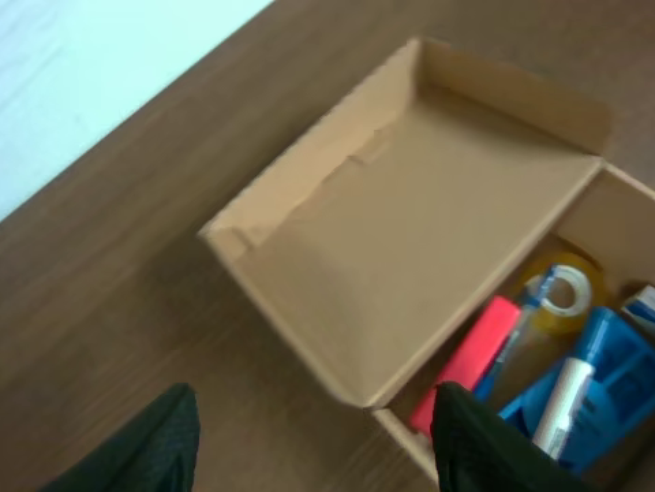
How far ahead along the tool axis is the blue pen at (535, 298) from the TCP (millimeters)? A rough figure will do. Leave out the unit.
186

How far ahead along the tool axis is the box at (448, 175) from the TCP (millimeters)? A rough figure will do. Leave out the unit.
200

How far ahead along the tool axis is the yellow tape roll at (579, 291) from the TCP (millimeters)? A rough figure will do. Leave out the unit.
192

Is the blue pen at (535, 298) leftward or rightward of the gripper?
right

Where is the box at (448, 175) left-right relative to the gripper fingers, and how far (millimeters)? A rough figure will do. Leave out the unit. Use signs: + is right.
+81

Left or right: where is the yellow tape roll at (579, 291) relative to the jaws?
right

